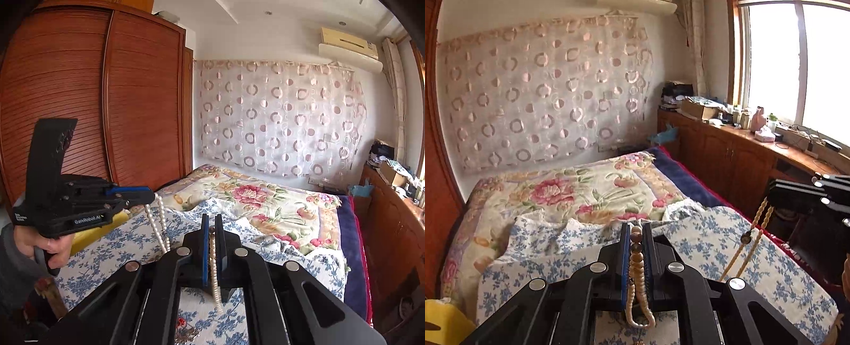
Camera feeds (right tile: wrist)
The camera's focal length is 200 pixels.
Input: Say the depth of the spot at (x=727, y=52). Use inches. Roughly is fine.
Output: Estimated at 64 inches.
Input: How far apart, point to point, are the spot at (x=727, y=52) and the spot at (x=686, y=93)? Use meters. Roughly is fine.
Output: Somewhere around 0.69 meters.
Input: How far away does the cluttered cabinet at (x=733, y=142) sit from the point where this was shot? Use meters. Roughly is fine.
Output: Estimated at 1.45 meters.
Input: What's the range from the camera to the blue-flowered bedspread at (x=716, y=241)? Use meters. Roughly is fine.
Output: It's about 0.42 meters away.
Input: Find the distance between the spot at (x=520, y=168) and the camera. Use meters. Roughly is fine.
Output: Its depth is about 1.86 meters.
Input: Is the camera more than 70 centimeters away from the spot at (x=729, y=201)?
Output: yep
